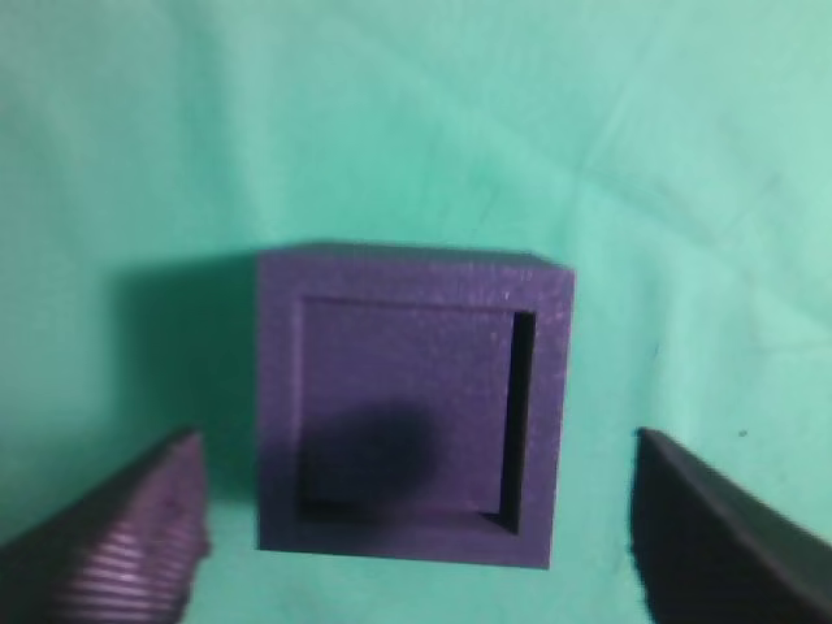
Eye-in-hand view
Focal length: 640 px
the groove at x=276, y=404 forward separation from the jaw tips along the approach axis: 2 inches
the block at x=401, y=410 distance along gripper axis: 2 inches
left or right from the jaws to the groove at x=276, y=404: left
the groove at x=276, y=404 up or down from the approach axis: down
